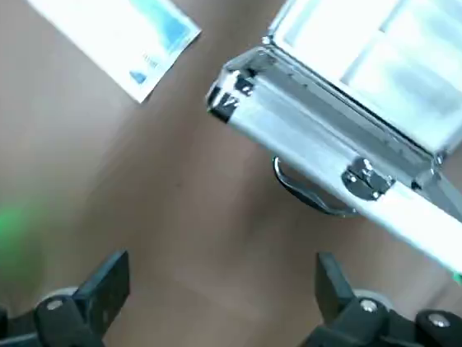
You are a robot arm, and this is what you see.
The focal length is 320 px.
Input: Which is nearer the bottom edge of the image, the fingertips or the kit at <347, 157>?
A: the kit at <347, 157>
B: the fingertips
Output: B
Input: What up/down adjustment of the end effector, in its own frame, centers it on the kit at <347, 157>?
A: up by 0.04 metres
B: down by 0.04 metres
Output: A
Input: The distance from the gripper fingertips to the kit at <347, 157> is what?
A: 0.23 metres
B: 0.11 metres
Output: B
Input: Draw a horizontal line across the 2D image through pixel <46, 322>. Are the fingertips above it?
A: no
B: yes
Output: B
